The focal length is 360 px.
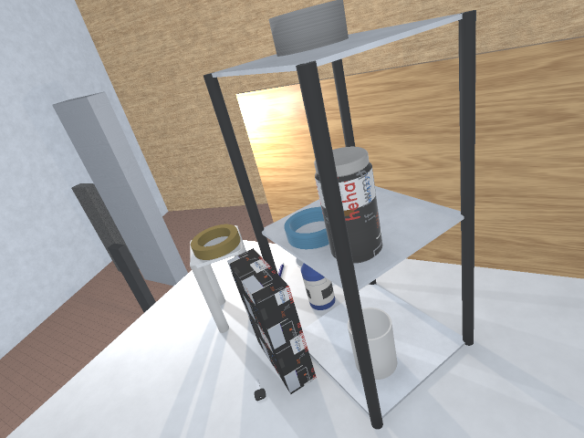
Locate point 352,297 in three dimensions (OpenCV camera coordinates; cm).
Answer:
(7.5, 9.8, 44.5)

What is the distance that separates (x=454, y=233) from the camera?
1133 mm

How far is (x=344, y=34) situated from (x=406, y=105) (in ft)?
1.905

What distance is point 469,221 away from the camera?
0.541 meters

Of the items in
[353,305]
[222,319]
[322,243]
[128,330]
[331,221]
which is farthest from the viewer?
[128,330]

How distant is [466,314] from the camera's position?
63.1 cm

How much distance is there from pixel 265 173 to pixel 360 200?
0.968 metres

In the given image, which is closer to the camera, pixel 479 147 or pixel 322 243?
pixel 322 243

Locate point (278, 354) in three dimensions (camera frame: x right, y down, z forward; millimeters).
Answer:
(-23, 232, 614)

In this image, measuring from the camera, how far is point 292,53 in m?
0.482

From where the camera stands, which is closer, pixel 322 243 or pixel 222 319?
pixel 322 243

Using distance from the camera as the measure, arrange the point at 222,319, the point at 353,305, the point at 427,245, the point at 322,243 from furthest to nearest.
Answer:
the point at 427,245
the point at 222,319
the point at 322,243
the point at 353,305

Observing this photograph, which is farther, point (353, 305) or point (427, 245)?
point (427, 245)

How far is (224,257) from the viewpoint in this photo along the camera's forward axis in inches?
30.03

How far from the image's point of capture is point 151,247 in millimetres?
2634

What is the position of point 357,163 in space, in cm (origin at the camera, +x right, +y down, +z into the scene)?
(7.9, -6.7, 43.3)

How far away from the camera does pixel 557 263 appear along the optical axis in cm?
102.8

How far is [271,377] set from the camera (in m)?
0.705

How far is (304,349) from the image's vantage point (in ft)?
2.094

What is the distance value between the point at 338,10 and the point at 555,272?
1.006 meters

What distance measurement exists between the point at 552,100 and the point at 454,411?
28.85 inches

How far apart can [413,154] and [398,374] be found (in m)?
0.657

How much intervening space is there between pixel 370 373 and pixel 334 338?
23.6cm
